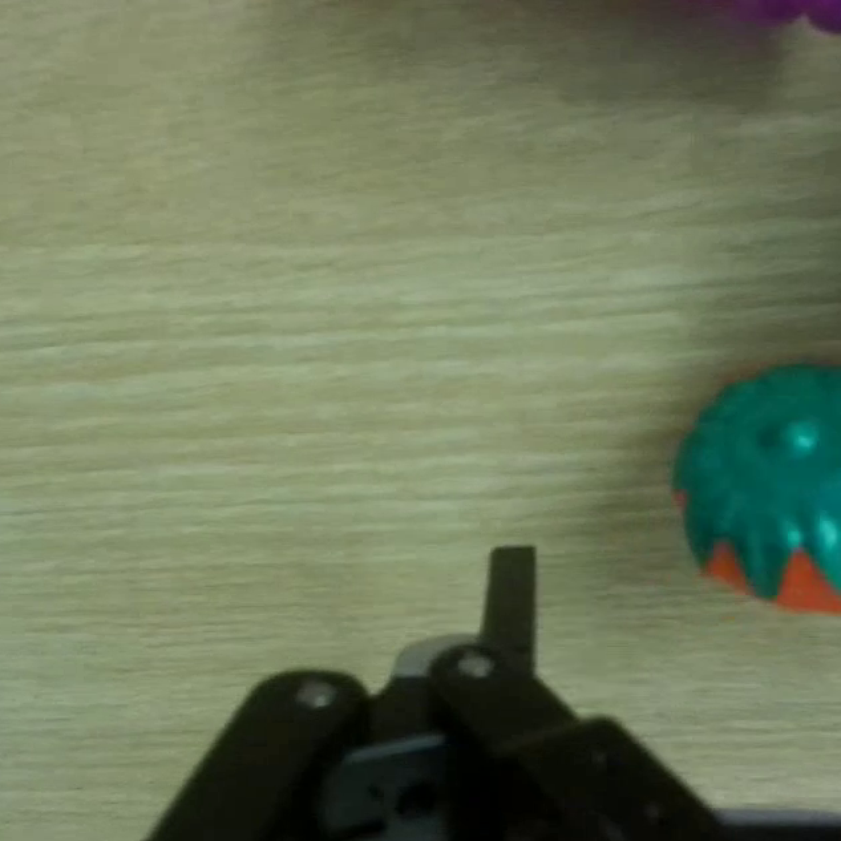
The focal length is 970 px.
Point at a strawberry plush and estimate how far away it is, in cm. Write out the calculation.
Pixel: (812, 486)
Endpoints: (809, 364), (809, 611)
Apparent size = 611 − 364 = 247 px
True size ≈ 4.5 cm
Distance = focal length × true size ÷ apparent size = 970 × 4.5 ÷ 247 = 17.7 cm
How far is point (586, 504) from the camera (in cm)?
20.8
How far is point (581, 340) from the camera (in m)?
0.192
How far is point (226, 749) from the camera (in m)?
0.103
